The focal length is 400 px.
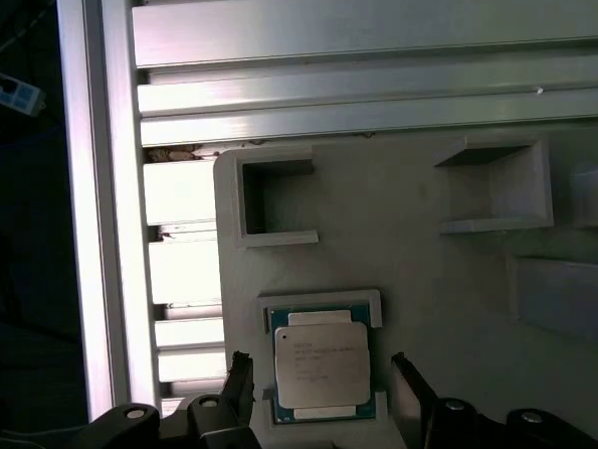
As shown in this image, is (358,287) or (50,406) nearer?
(358,287)

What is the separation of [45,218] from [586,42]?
3.803ft

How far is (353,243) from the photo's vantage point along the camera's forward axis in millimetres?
195

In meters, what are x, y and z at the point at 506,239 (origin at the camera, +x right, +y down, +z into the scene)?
(0.102, 0.007, 0.194)

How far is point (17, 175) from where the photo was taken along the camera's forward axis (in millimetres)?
1034

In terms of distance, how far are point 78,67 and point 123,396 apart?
0.552 ft

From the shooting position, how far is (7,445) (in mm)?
1036

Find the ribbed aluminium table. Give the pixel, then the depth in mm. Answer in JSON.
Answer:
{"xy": [335, 47], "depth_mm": 202}

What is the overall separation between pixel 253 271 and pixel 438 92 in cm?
12.9

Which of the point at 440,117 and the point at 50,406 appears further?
the point at 50,406

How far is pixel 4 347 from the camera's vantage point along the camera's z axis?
1033 mm

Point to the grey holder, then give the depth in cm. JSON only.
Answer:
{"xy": [414, 260], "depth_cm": 19.4}

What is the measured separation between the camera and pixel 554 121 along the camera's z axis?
203 millimetres

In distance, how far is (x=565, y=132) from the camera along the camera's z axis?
7.74 inches

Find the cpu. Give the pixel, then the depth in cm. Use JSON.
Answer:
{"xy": [323, 361], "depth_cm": 17.8}

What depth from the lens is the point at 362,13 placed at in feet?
0.67

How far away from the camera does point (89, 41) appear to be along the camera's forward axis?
204 mm

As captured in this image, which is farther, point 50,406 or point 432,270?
point 50,406

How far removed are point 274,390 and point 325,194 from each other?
0.10 metres

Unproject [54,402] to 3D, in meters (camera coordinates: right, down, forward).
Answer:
(-0.646, 0.470, 1.032)
